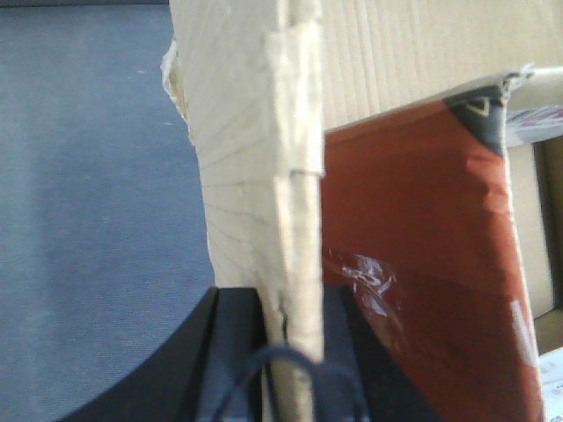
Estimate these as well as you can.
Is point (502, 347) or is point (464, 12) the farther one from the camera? point (464, 12)
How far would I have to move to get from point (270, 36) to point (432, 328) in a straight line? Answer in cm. roughly 12.5 centimeters
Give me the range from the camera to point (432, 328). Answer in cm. roughly 15.7 centimeters
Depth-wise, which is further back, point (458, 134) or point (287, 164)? point (458, 134)
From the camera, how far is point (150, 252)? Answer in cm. roughly 52.9 centimeters
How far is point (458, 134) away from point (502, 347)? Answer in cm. roughly 6.3 centimeters
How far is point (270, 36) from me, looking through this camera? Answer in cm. roughly 7.8 centimeters
